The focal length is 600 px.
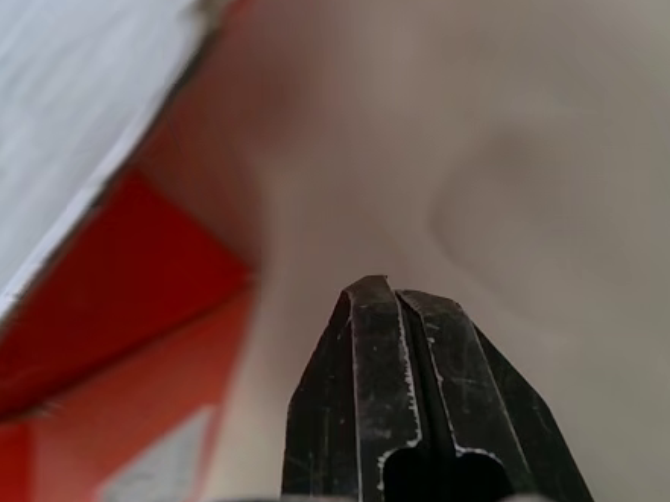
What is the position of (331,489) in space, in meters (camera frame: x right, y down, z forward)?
(0.000, 0.023, 0.058)

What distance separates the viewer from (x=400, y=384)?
0.067 metres

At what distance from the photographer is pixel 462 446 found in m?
0.060

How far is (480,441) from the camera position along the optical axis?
0.061 metres

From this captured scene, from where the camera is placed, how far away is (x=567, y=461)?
6.2cm

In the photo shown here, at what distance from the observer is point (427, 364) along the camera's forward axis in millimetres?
71

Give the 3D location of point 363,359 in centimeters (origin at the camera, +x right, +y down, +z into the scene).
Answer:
(0.3, 1.3, 7.1)

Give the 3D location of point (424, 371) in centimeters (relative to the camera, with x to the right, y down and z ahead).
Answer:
(1.1, 1.4, 7.1)

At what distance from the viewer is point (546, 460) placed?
61mm

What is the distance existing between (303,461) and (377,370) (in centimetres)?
1.3

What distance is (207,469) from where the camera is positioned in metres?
0.148

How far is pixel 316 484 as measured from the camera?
0.196ft

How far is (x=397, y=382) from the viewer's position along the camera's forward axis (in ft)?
0.219
